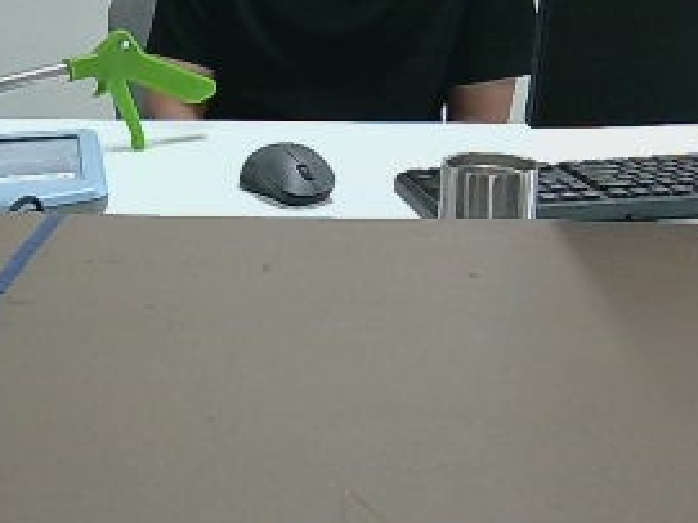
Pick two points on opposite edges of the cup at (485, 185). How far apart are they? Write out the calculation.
Real size: about 5.5 cm
Edge pixels: (441, 185), (537, 185)
Size in pixels = 537 - 441 = 96 px
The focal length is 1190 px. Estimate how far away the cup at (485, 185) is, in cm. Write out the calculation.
Distance from the camera = focal length * real size / size in pixels = 1190 * 5.5 / 96 = 68.2 cm
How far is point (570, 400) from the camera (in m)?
0.45
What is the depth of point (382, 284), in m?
0.56
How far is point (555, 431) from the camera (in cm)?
42.3
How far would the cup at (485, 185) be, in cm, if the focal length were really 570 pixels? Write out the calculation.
Distance from the camera = focal length * real size / size in pixels = 570 * 5.5 / 96 = 32.7 cm
